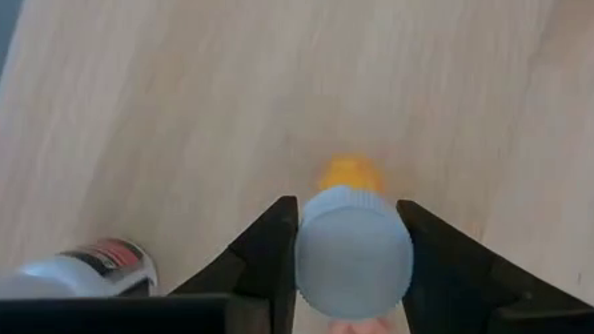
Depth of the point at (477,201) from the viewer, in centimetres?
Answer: Roughly 14.6 centimetres from the viewpoint.
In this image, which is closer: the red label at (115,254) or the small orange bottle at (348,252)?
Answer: I'd say the small orange bottle.
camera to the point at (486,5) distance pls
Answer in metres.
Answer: Somewhere near 0.144 metres.
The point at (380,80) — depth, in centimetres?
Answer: Estimated at 15.1 centimetres.
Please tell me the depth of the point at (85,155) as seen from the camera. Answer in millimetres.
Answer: I'd say 167 millimetres.
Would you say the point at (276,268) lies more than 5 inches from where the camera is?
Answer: No
